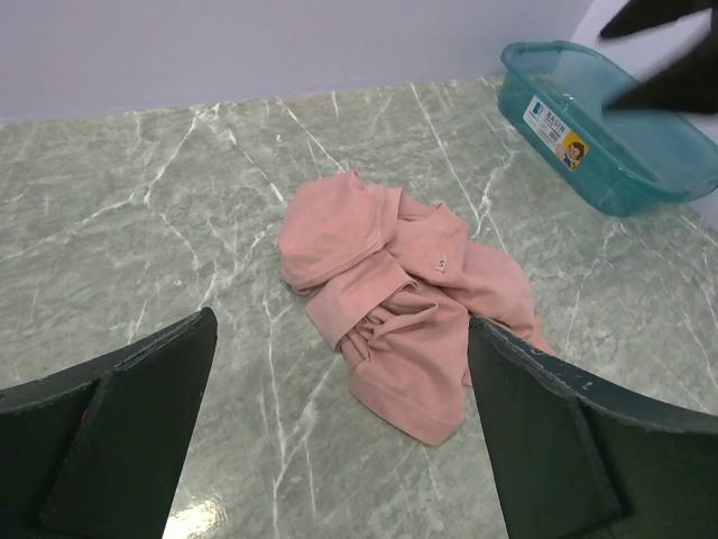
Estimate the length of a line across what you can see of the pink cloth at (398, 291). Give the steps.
Physical size ~ 17.3 cm
Opposite edges: (332, 347), (466, 236)
Apparent size = sqrt((466 - 332)**2 + (347 - 236)**2) = 174 px
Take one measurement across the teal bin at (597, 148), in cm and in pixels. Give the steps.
Physical size ~ 35.4 cm
Opposite edges: (502, 54), (687, 201)
Apparent size = sqrt((687 - 502)**2 + (201 - 54)**2) = 236 px
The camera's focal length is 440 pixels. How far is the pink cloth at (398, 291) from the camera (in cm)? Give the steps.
Depth = focal length * physical size / apparent size = 440 * 17.3 / 174 = 43.7 cm
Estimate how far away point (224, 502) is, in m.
0.329
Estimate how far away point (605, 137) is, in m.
0.782
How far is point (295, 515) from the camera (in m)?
0.334
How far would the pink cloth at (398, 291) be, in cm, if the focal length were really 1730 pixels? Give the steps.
Depth = focal length * physical size / apparent size = 1730 * 17.3 / 174 = 172.0 cm
